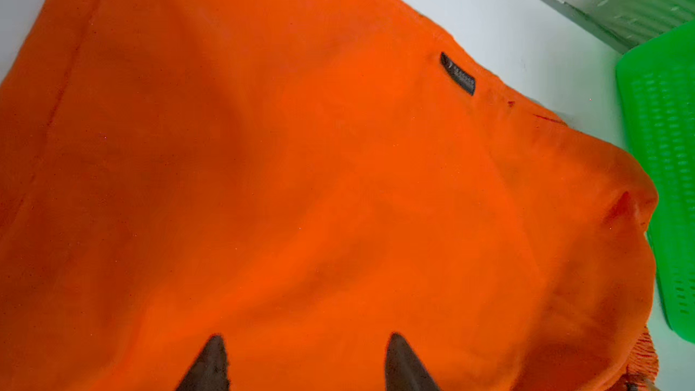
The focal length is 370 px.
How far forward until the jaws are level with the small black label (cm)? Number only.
18.8
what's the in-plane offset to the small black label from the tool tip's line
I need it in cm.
11.2 to the right / 1.3 up
